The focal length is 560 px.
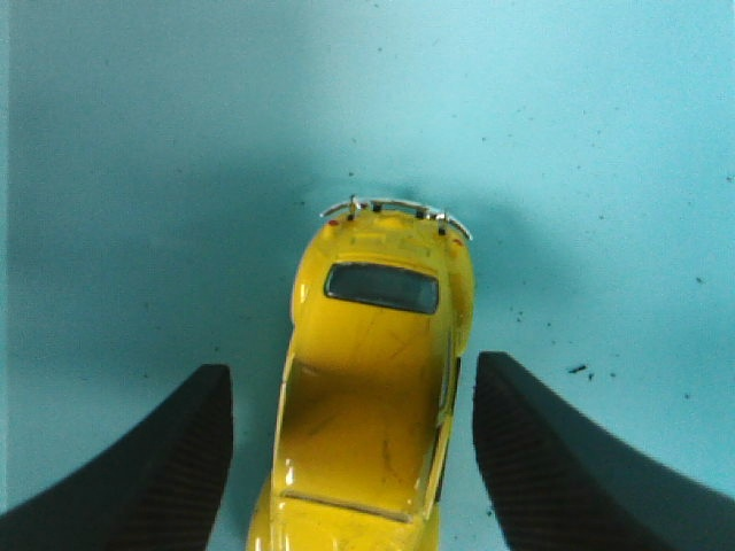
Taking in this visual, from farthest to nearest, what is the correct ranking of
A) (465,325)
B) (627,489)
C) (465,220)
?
(465,220) > (465,325) > (627,489)

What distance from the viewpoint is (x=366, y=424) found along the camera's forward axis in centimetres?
11.7

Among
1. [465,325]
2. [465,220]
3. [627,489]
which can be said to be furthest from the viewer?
[465,220]

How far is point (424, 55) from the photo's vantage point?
0.170 metres

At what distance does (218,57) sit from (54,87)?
0.054 m

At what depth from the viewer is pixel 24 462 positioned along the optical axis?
0.558 feet

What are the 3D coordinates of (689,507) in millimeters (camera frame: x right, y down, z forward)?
(36, 29, 63)

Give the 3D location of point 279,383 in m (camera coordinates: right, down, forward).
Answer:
(-0.026, 0.040, 0.168)

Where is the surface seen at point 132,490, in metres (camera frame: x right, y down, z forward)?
(-0.029, 0.030, 0.070)

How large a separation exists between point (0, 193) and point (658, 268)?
19.1 cm

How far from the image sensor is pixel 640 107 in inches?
6.43

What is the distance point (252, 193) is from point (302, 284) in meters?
0.048

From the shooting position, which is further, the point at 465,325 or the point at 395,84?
the point at 395,84

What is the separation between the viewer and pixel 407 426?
116 millimetres

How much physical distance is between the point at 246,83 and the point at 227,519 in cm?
13.1

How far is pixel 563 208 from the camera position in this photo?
16.4 cm

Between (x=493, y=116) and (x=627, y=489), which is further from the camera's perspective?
(x=493, y=116)

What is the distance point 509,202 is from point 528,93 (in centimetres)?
3.3

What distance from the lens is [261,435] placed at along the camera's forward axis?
0.550ft

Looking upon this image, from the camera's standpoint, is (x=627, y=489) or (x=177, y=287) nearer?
(x=627, y=489)

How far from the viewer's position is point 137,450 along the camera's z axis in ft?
0.261

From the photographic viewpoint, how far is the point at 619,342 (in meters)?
0.160

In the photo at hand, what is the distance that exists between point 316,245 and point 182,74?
79mm
